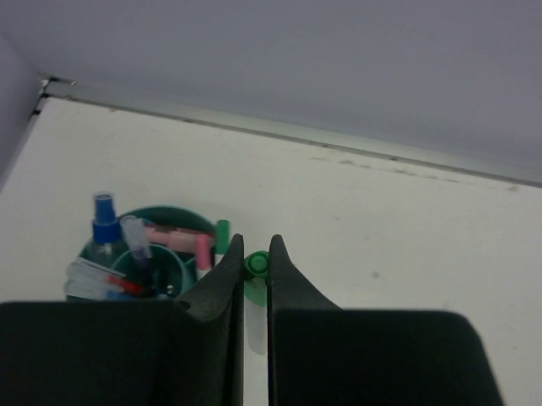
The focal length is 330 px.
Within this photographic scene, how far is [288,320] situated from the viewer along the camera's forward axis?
4.1 cm

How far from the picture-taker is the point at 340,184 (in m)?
0.44

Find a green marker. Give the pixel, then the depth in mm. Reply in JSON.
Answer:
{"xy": [255, 264], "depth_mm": 136}

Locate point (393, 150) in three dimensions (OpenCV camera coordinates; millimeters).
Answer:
(165, -77, 464)

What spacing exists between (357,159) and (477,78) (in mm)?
163

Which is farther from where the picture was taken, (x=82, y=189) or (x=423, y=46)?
(x=82, y=189)

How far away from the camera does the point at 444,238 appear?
420mm

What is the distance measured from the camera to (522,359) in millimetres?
373

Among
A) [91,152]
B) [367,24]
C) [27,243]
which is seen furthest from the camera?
[91,152]

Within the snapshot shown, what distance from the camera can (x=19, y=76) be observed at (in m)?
0.45

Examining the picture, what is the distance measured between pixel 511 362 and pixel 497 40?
0.35 meters

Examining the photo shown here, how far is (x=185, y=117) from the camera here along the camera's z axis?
46.4cm

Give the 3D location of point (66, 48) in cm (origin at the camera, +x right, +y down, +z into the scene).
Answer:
(-27.1, -20.3, 42.1)

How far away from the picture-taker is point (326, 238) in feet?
1.34

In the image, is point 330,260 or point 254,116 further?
point 254,116

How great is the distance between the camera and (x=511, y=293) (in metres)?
0.40

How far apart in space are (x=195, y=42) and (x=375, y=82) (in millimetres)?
213

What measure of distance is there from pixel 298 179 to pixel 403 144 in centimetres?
16.5
